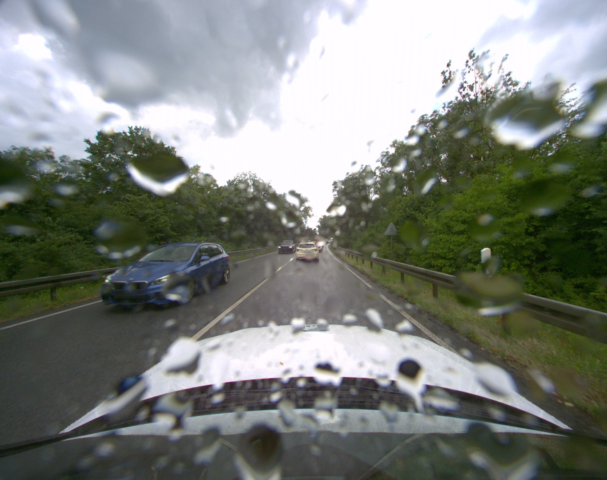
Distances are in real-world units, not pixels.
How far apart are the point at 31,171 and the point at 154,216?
5948 mm

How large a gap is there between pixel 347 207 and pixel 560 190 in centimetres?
2570

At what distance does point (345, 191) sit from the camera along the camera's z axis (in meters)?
30.9

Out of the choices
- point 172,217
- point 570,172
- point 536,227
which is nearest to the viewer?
point 570,172

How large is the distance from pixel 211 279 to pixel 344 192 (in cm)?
2653

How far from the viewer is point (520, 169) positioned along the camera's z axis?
659 cm

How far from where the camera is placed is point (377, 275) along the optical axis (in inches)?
338

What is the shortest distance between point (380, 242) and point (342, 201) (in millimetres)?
19381

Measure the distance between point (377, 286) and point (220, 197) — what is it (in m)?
26.4

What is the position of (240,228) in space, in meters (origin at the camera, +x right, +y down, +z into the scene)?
(-9.53, -1.42, 32.40)

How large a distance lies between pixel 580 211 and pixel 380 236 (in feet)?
41.6

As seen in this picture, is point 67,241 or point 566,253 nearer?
point 566,253

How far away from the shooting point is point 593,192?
5.06 meters

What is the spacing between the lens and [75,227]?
9.06m

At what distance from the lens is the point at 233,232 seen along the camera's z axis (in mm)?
29402

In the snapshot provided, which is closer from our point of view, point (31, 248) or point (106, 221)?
point (31, 248)

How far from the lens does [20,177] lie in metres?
8.36

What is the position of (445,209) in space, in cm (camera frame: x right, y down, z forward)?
(565, -120, 933)

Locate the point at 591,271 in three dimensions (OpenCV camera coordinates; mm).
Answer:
(6708, 776, 5360)

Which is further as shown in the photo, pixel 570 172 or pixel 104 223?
pixel 104 223

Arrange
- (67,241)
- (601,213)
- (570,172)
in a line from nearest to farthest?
(601,213) < (570,172) < (67,241)

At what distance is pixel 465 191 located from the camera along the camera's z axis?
7.96 m

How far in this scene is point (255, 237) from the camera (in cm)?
4013
